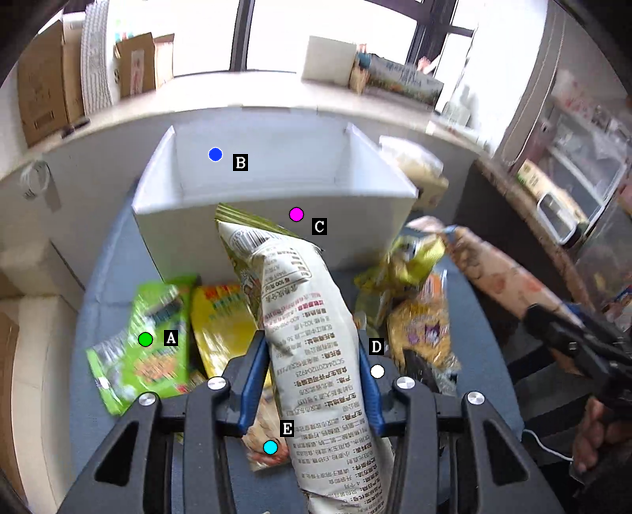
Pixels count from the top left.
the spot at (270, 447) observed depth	16 centimeters
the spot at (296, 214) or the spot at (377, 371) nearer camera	the spot at (377, 371)
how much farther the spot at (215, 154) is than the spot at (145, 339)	15 centimeters
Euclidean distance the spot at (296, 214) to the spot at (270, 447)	21 centimeters
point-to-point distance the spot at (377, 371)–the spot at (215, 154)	37 centimeters
